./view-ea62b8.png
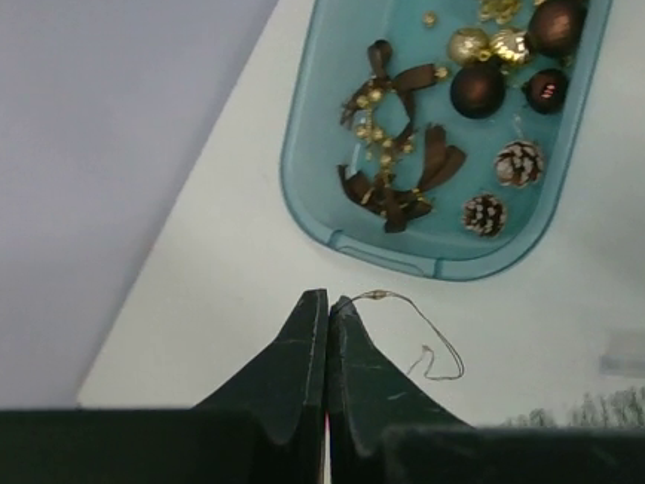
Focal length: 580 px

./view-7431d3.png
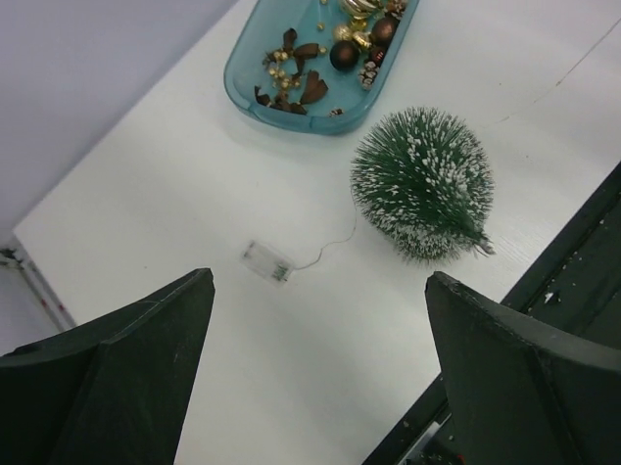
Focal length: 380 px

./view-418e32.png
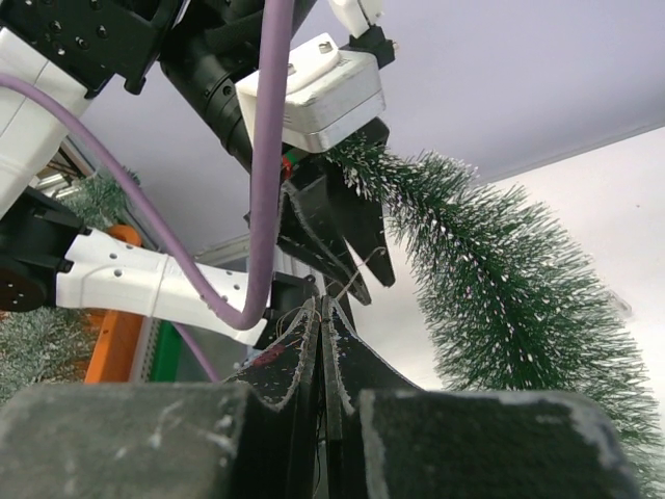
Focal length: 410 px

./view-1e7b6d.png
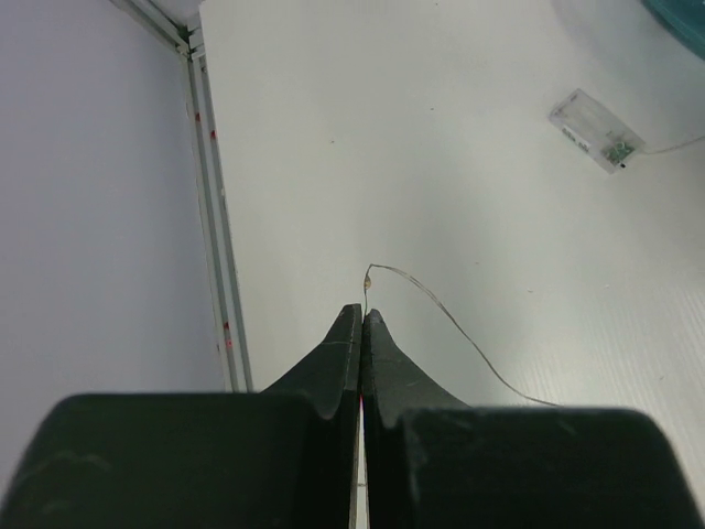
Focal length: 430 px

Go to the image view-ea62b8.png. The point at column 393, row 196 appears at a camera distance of 21.2 inches.
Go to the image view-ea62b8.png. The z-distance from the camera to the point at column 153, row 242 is 29.8 inches.
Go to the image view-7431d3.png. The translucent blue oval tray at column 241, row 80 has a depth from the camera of 24.2 inches.
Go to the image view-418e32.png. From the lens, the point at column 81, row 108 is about 9.9 inches away.
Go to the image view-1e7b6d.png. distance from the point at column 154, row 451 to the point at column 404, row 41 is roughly 20.1 inches
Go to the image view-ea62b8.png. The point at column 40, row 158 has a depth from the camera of 22.9 inches.
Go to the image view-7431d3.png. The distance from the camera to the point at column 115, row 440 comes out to 3.2 inches.
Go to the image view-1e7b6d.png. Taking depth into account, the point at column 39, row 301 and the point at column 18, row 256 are 1.5 inches apart.
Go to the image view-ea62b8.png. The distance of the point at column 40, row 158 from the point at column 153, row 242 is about 8.0 inches.
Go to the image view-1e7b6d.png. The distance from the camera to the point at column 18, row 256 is 13.2 inches.
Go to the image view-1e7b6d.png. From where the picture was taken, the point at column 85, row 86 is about 17.6 inches away.
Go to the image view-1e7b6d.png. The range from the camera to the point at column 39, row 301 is 13.4 inches.
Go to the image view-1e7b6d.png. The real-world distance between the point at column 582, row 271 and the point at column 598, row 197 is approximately 2.7 inches.
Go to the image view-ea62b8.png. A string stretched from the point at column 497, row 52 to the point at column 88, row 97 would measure 15.6 inches.
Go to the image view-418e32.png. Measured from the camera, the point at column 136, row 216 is 26.8 inches away.
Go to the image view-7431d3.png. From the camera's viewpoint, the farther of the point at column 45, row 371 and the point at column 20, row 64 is the point at column 20, row 64.
